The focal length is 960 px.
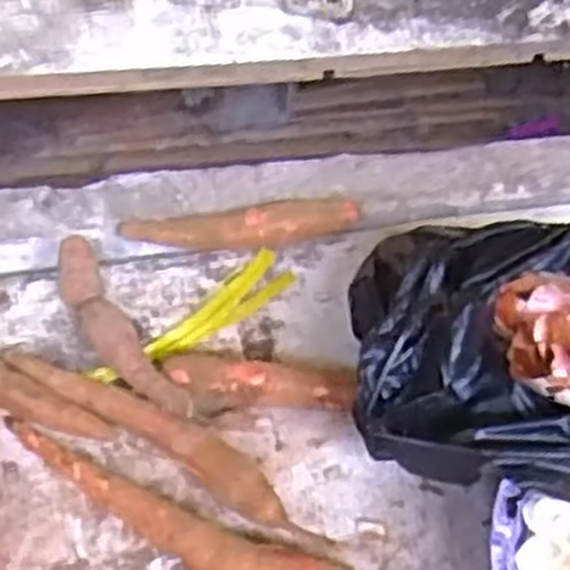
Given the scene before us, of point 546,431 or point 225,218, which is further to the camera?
point 225,218

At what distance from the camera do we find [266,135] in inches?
70.56

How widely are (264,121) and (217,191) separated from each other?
0.973m

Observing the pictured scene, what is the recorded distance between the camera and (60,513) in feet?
2.105

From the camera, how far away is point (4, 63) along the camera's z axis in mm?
902

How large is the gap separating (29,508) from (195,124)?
1194 millimetres

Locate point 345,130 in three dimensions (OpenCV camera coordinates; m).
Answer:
(0.113, -0.292, 1.844)

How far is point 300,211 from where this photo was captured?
2.646 ft

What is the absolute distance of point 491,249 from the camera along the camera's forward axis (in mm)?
628

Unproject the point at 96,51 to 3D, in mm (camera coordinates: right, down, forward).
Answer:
(-181, -224, 923)

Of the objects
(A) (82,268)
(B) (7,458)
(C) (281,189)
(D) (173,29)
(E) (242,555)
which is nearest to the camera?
(E) (242,555)

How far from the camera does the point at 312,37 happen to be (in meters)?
0.962

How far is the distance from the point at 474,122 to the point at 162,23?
1.044 metres

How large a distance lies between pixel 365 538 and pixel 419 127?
1347mm

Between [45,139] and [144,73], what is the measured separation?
0.847m

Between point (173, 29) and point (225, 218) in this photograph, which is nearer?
point (225, 218)

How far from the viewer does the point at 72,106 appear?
65.87 inches

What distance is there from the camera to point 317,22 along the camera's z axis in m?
0.969

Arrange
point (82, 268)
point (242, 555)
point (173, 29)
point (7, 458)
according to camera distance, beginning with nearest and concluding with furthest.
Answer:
point (242, 555) < point (7, 458) < point (82, 268) < point (173, 29)

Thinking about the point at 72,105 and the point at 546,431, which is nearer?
the point at 546,431

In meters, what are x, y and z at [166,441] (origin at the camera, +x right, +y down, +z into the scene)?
(-0.081, 0.107, 0.654)

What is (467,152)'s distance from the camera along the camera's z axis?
894 mm

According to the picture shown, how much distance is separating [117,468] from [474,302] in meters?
0.269
